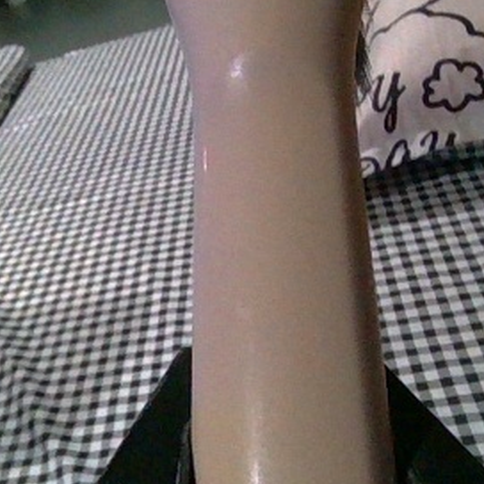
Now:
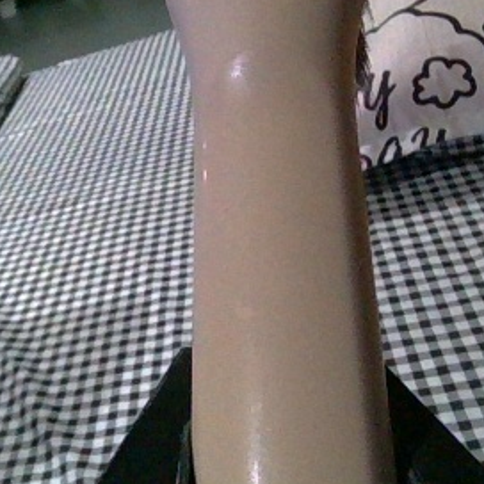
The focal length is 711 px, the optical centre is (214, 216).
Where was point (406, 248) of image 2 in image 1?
[412, 254]
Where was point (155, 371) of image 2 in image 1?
[154, 373]
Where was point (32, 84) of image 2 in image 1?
[38, 75]
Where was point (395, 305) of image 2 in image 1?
[400, 312]
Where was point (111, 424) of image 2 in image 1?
[108, 427]
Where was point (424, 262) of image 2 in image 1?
[430, 269]
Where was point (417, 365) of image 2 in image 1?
[420, 376]
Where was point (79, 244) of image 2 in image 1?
[80, 241]
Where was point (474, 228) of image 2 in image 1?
[482, 235]
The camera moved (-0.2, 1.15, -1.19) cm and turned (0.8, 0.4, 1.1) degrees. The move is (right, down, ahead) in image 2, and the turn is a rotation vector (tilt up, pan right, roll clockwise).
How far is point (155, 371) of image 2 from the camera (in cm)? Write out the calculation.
Same point in image 1: (154, 373)
Lens distortion: small
With the camera's turn undone = (154, 373) rotated by (-0.8, -0.4, -1.1) degrees = (152, 385)
Parallax in y = 385 - 371 = 14 px
Pixels from centre = 385 - 216 = 169 px
Depth = (focal length * move down - pixels from centre * move ahead) / parallax = (711 * 1.15 - 169 * (-1.19)) / 14 = (817.65 - (-201.11)) / 14 = 1018.76 / 14 = 72.8 cm
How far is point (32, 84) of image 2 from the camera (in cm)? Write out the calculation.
Same point in image 1: (38, 75)
Lens distortion: small
With the camera's turn undone = (38, 75) rotated by (-0.8, -0.4, -1.1) degrees = (31, 88)
Parallax in y = 88 - 84 = 4 px, too small to triangulate
Estimated depth: about 163.3 cm
